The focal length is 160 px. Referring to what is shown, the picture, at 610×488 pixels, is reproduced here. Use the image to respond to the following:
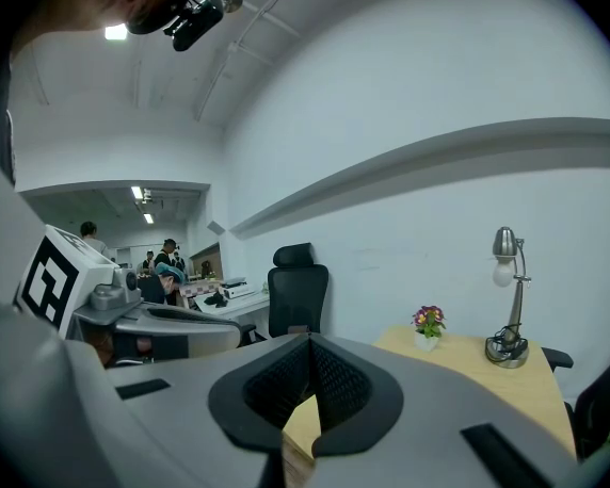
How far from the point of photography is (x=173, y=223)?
4594 millimetres

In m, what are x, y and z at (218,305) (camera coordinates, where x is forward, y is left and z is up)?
(1.158, 0.707, -0.488)

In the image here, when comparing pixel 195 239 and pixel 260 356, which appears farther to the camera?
pixel 195 239

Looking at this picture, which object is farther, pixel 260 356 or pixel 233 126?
pixel 233 126

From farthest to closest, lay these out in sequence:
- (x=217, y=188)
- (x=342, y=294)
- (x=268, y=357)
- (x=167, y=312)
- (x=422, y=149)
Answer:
(x=217, y=188), (x=342, y=294), (x=422, y=149), (x=167, y=312), (x=268, y=357)

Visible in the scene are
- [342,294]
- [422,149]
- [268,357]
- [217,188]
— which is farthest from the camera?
[217,188]

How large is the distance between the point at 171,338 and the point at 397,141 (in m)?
0.859

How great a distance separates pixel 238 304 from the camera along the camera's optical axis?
118.9 centimetres

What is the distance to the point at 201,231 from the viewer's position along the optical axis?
146.36 inches

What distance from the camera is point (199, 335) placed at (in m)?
0.101

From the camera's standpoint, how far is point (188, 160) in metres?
1.785

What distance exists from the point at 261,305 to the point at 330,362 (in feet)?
4.395

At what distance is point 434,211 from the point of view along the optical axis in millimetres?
611

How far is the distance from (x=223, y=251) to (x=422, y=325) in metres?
2.343

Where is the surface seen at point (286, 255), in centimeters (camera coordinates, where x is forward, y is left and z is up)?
(121.6, 14.3, -8.5)

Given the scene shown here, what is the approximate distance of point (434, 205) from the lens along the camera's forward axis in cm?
60.8

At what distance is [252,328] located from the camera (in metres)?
1.034

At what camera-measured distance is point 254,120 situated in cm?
147.8

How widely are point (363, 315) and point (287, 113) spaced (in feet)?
5.151

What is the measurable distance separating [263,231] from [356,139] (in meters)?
1.231

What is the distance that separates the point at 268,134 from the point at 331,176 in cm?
88.1

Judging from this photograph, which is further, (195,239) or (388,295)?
(195,239)

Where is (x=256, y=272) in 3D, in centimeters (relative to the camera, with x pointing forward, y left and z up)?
(183.7, 57.5, -33.1)
